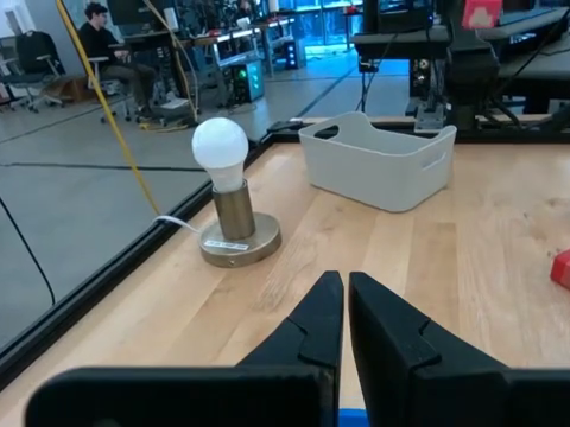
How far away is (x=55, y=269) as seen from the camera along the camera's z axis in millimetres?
1998

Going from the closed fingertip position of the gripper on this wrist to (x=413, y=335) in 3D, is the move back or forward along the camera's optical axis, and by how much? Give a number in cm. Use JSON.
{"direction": "back", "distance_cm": 4.1}

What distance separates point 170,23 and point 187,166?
5.448 ft

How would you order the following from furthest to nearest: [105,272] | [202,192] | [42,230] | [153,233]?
[42,230] → [202,192] → [153,233] → [105,272]

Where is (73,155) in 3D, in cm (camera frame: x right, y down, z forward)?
(-200.4, -54.6, 374.8)

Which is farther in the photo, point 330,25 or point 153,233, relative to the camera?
point 330,25

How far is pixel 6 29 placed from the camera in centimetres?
493.7

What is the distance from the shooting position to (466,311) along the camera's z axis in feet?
1.088

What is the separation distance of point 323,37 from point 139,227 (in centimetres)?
401.1

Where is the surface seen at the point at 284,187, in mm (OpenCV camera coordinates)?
(0, -40, 613)

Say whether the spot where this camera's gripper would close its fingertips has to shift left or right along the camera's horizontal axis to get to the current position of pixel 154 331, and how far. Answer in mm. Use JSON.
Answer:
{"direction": "left", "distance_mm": 138}

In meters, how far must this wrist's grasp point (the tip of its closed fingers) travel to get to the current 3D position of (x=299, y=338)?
0.044

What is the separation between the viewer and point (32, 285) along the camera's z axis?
1.909 metres

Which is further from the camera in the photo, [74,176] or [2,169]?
[2,169]

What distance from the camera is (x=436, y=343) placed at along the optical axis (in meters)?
0.064

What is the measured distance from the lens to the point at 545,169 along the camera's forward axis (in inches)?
21.77

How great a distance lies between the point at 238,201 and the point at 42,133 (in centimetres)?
520.7

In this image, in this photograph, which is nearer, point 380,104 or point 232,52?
point 380,104

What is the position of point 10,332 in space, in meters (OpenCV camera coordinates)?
(-1.121, 0.488, 1.618)

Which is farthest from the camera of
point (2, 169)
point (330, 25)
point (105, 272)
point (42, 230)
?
point (330, 25)

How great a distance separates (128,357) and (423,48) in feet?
3.340

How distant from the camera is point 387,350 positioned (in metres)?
0.069

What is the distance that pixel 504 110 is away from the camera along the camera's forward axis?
693 millimetres

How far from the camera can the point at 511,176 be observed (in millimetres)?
548

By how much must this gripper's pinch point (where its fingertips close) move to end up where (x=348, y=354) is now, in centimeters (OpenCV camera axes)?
(3.6, 9.6, 20.4)

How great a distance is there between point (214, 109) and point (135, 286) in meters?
4.153

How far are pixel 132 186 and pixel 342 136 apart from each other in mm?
2554
